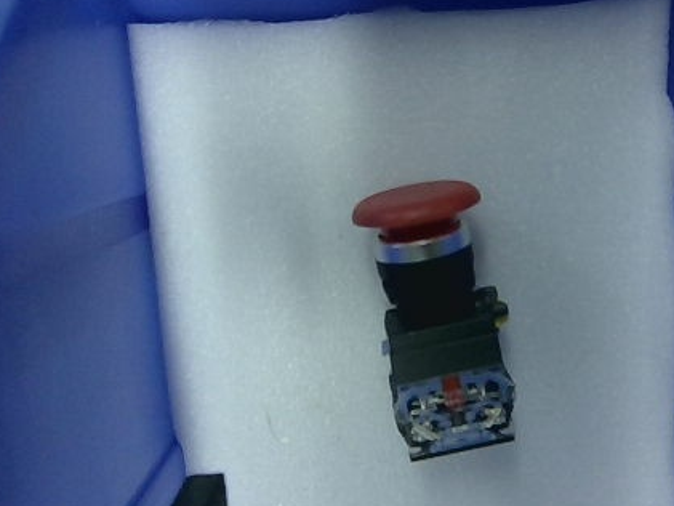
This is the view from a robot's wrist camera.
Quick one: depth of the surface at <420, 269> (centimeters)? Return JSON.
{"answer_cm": 21.5}
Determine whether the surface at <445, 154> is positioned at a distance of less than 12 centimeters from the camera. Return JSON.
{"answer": false}
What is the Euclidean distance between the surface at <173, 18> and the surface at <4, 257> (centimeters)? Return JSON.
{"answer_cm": 10.4}
